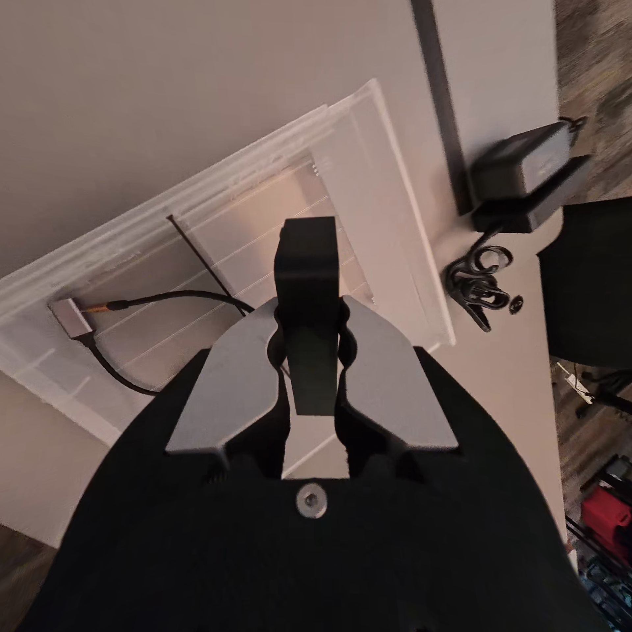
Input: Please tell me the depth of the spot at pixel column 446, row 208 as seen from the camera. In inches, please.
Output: 12.6 inches
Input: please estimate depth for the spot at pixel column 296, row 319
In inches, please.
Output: 4.4 inches
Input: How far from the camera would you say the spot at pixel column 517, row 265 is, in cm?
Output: 39.3 centimeters
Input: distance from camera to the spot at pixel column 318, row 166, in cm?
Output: 25.5 centimeters
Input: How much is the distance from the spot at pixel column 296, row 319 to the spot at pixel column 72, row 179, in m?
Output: 0.218 meters
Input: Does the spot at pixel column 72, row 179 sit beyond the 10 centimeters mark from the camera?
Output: yes
